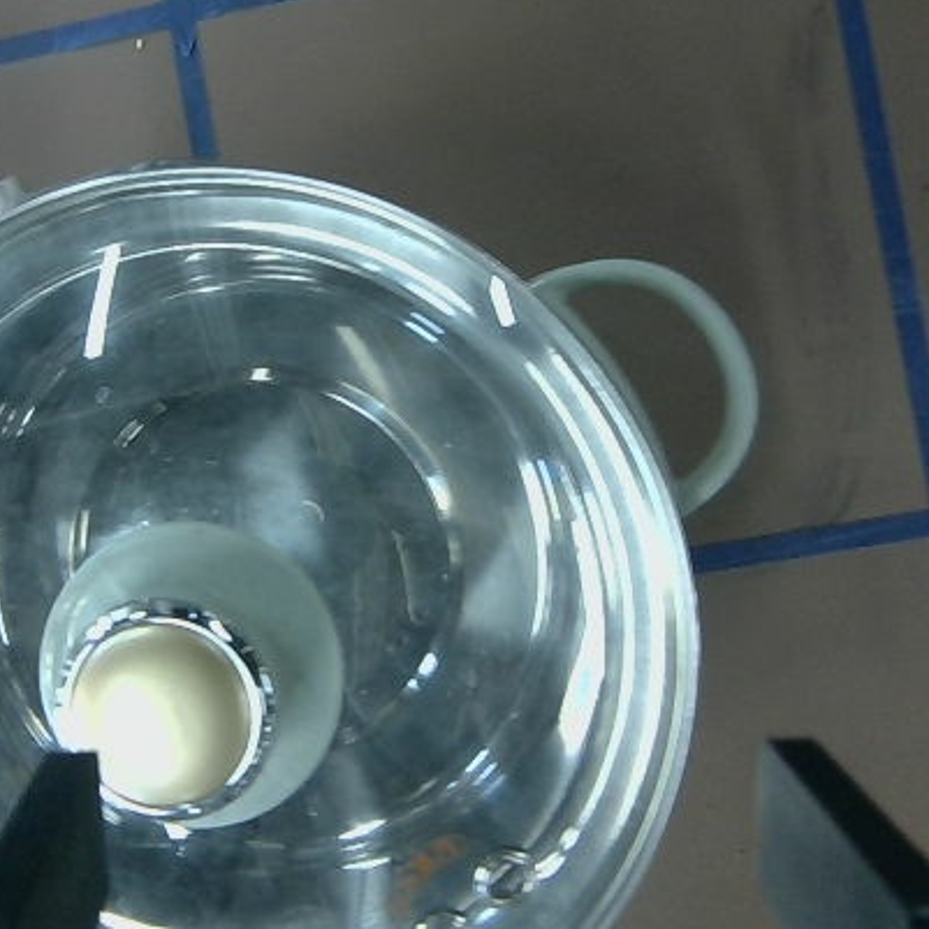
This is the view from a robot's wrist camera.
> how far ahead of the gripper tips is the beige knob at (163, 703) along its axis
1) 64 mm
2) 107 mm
1
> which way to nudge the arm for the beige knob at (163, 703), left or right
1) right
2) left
2
